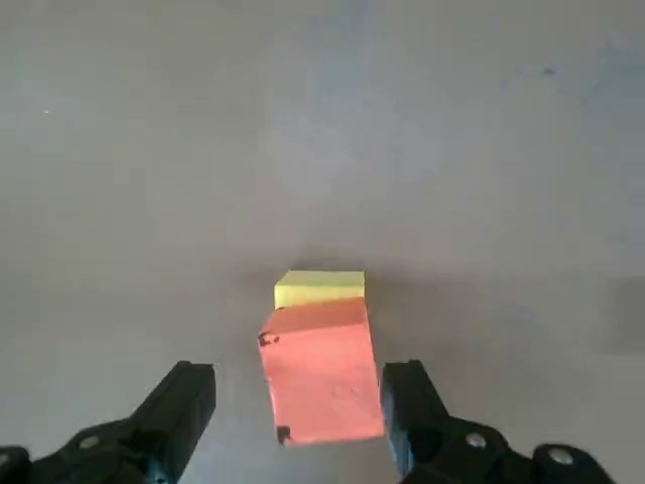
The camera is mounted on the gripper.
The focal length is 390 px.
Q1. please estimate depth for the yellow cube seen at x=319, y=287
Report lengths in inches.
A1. 10.3 inches

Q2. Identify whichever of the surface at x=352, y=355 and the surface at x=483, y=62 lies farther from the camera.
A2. the surface at x=483, y=62

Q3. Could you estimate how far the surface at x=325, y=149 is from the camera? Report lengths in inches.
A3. 12.1 inches

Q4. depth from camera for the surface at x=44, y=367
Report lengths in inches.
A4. 13.8 inches

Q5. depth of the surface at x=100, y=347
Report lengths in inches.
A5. 13.5 inches

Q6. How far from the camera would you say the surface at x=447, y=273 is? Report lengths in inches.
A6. 12.2 inches

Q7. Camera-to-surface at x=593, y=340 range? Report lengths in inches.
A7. 12.1 inches

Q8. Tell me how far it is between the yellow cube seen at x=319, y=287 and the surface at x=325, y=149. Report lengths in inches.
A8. 4.5 inches

